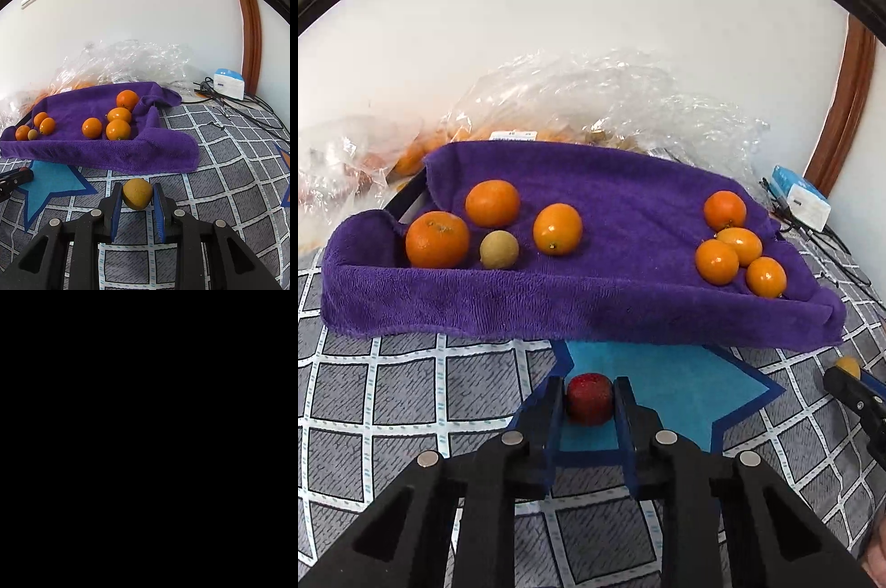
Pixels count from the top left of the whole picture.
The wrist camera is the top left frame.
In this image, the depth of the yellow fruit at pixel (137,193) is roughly 10.5 centimeters.
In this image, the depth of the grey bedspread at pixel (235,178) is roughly 12.9 centimeters.
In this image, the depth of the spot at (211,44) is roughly 34.0 centimeters.
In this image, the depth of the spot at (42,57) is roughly 33.2 centimeters.
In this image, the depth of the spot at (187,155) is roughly 14.4 centimeters.
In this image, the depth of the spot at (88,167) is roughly 16.2 centimeters.
